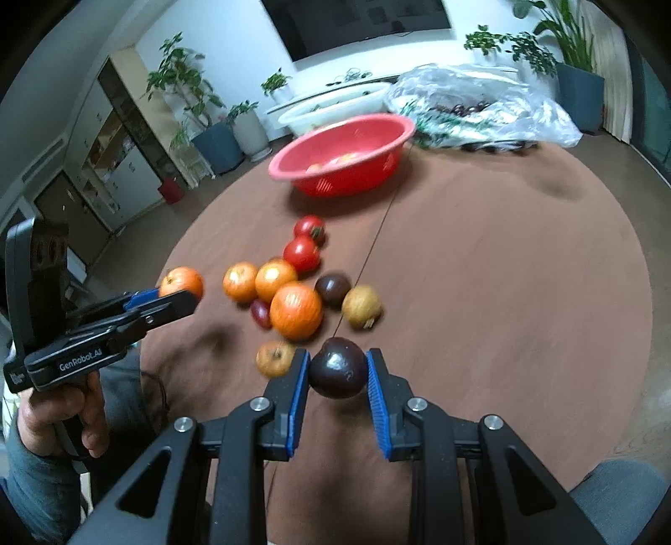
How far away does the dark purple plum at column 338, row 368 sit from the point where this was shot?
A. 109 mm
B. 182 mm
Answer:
A. 109 mm
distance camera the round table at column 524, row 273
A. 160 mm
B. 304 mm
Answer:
A. 160 mm
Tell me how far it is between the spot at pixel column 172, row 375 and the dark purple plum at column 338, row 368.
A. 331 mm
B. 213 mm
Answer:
B. 213 mm
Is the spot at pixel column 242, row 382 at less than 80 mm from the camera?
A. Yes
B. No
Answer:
B. No
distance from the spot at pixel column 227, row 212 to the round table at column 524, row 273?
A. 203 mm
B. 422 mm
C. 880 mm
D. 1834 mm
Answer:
B. 422 mm
